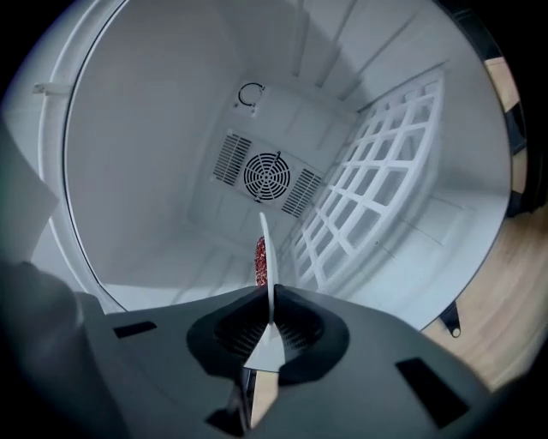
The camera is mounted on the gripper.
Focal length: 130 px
Is pixel [322, 146] at a shallower depth than pixel [290, 300]? no
Pixel [242, 163] is how far from the camera? Tell me briefly. 21.2 cm from the camera.
depth from camera for pixel [205, 222]
Tell me briefly. Pixel [205, 222] sits about 26.1 cm away.
Say the depth of pixel [308, 180]. Tell me briefly. It's 22.0 cm away.
Judge whether pixel [210, 259] lies more than 42 cm away from the camera. no
depth from camera for pixel [289, 212]
Tell me briefly. The camera is 24.5 cm from pixel [289, 212].
What's the distance between pixel [210, 259] and pixel [205, 222]? Tell me briefly. My estimate is 8.3 cm.
